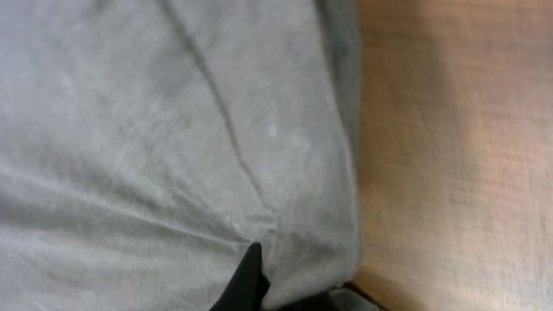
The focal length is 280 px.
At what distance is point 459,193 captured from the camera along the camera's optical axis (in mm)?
75

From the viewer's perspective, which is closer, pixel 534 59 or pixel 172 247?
pixel 534 59

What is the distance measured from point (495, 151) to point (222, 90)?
7.6cm

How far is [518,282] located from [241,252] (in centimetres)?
8.4

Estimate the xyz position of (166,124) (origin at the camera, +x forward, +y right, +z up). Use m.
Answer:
(0.098, -0.037, 0.010)

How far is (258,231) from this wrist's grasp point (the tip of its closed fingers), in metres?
0.010

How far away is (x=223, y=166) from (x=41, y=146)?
0.088 meters

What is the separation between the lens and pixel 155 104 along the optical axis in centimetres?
9.6

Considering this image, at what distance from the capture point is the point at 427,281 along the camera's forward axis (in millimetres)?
86

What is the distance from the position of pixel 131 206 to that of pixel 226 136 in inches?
2.15

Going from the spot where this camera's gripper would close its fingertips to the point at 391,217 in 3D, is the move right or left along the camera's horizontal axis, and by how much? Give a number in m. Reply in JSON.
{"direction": "right", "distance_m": 0.035}

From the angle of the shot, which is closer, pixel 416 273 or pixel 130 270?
pixel 416 273

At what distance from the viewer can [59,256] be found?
0.143 m

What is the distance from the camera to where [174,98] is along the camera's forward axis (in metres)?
0.093

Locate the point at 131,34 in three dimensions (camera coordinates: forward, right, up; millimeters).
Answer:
(89, -46, 39)

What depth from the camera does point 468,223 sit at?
0.077 m

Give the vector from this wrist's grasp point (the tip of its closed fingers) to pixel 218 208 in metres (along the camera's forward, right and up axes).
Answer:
(0.006, -0.020, 0.016)

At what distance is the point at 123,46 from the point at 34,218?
0.352 feet

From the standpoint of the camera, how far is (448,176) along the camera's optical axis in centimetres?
7.4

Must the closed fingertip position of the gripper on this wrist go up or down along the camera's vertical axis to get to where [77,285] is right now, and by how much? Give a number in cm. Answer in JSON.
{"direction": "down", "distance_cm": 3.5}

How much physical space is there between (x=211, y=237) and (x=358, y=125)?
0.067 metres

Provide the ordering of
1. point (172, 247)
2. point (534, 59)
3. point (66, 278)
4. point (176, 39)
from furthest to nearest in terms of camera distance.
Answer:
point (66, 278)
point (172, 247)
point (176, 39)
point (534, 59)

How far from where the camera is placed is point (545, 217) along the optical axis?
0.231 ft

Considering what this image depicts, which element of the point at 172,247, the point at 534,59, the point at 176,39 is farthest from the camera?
the point at 172,247

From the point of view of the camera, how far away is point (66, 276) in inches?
5.82

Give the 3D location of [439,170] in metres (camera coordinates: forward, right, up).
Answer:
(0.074, 0.044, -0.004)
